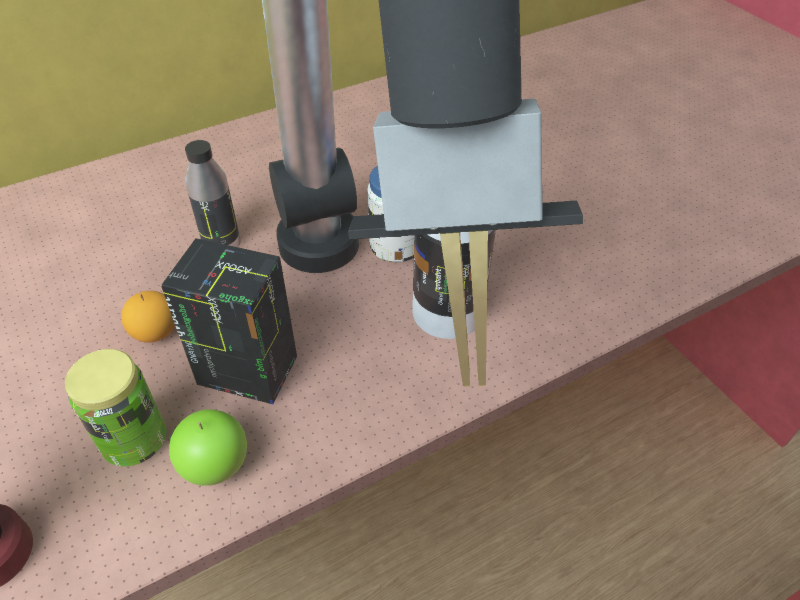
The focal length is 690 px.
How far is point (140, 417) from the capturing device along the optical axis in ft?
2.195

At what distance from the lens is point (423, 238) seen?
2.399 feet

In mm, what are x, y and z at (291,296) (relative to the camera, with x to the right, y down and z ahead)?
(-137, -4, 872)

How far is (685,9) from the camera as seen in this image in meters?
1.413

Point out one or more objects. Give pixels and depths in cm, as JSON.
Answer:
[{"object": "box", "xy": [232, 318], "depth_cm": 66.5}, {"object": "jar", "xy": [116, 407], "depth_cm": 64.1}]

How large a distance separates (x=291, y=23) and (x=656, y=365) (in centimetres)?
158.0

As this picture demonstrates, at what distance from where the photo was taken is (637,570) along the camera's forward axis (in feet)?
5.081

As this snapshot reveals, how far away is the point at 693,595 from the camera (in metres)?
1.513

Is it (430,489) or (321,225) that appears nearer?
(321,225)

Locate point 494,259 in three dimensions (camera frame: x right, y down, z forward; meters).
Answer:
(0.125, -0.054, 0.919)

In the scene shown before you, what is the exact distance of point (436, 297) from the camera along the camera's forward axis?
77.9cm

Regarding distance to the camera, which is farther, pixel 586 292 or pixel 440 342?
pixel 586 292

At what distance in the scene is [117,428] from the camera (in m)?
0.656

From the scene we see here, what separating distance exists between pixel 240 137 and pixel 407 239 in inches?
15.38

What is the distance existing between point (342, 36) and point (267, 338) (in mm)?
686

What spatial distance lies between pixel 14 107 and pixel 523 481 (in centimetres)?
131.9

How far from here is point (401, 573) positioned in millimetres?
1542

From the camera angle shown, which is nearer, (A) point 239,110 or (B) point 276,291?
(B) point 276,291
